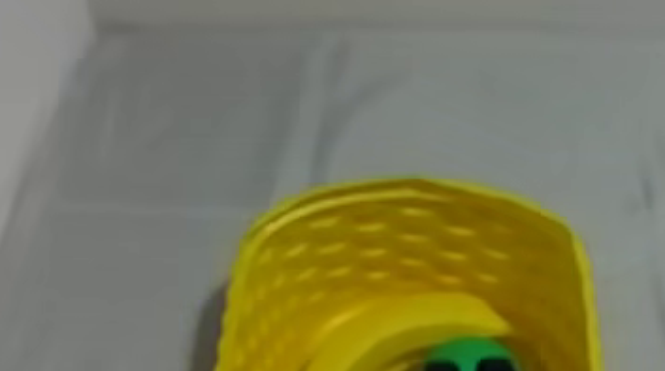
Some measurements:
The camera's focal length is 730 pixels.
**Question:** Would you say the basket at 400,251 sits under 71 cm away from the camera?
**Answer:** yes

